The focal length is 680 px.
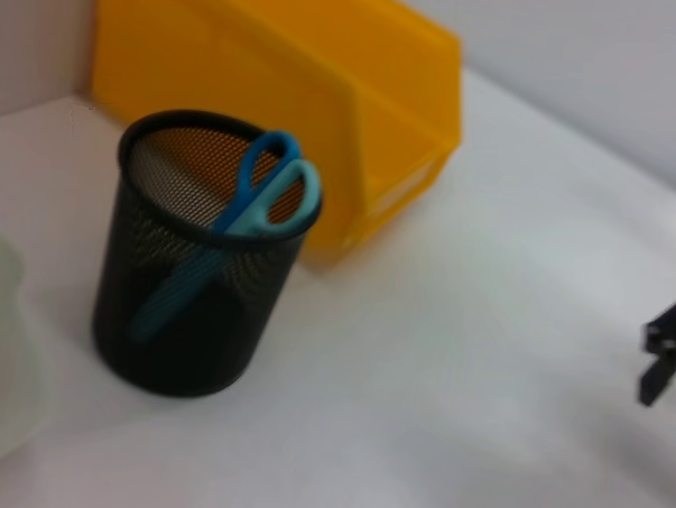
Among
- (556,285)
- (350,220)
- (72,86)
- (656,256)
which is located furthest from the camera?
(656,256)

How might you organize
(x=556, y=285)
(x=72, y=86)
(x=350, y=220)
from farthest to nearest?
(x=556, y=285) > (x=72, y=86) > (x=350, y=220)

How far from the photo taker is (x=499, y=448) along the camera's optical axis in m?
0.383

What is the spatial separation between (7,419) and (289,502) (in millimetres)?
124

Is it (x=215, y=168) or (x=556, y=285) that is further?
(x=556, y=285)

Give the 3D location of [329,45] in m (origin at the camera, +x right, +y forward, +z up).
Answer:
(-0.007, 0.516, 0.156)

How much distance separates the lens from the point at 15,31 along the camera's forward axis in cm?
40.0

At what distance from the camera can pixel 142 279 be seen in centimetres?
28.6

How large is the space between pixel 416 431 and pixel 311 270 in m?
0.127

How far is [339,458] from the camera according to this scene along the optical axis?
33.3 cm

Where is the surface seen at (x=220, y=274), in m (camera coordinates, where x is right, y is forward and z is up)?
(-0.049, 0.282, -0.008)

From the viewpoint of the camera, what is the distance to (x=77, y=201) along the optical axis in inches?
15.88

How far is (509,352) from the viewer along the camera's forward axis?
0.458 meters

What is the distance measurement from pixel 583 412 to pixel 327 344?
0.576 ft

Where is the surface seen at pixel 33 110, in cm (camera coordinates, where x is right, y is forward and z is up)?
(-20.1, 45.1, 9.5)

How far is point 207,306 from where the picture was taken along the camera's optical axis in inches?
11.52

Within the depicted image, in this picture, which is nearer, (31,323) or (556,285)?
(31,323)

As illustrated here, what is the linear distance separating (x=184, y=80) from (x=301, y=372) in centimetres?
19.9

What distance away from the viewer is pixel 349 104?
15.34 inches

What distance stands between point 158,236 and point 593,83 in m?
0.580

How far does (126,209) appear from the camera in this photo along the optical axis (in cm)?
27.6

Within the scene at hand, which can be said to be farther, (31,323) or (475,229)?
(475,229)
